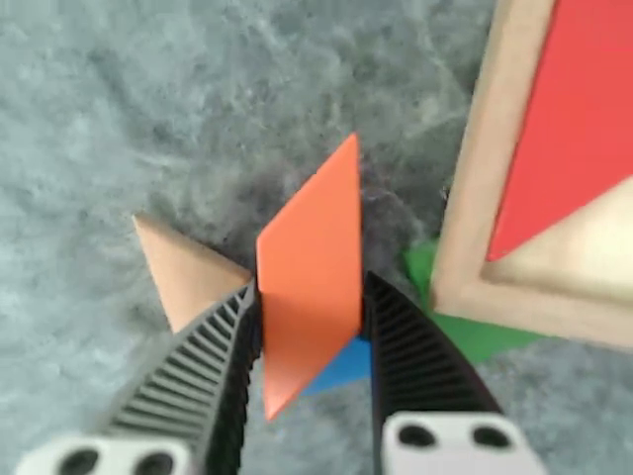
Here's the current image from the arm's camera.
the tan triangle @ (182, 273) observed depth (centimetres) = 12.0
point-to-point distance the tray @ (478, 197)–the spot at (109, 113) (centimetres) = 9.9
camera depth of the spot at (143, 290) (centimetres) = 13.1
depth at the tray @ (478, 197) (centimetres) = 11.0
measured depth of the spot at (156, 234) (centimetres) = 11.9
